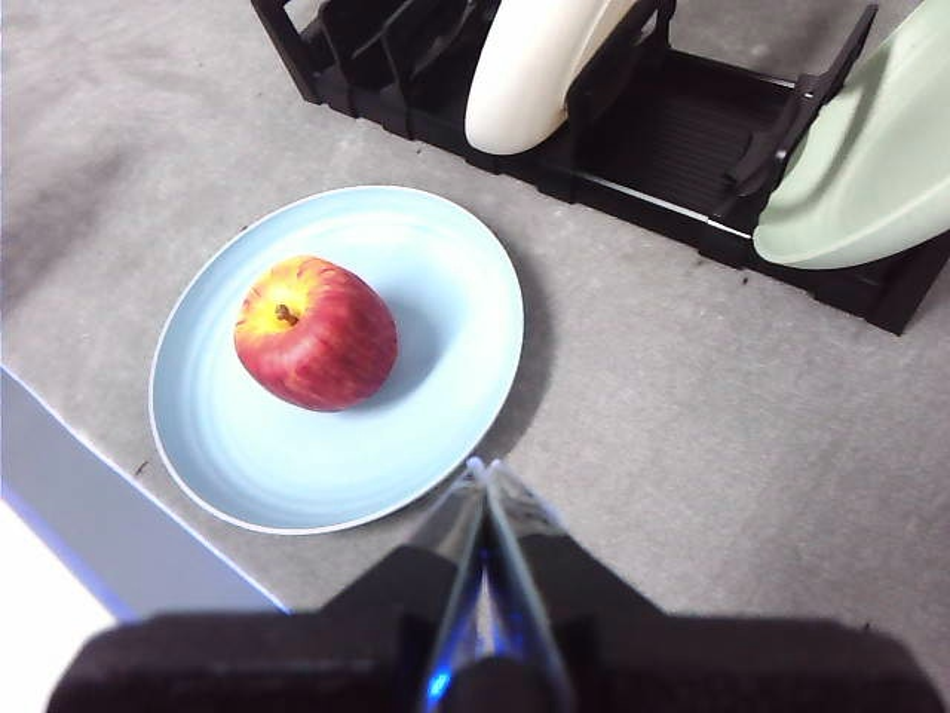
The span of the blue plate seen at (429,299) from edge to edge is 7.9 inches.
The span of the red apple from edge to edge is 3.0 inches.
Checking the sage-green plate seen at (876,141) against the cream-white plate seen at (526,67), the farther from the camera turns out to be the sage-green plate.
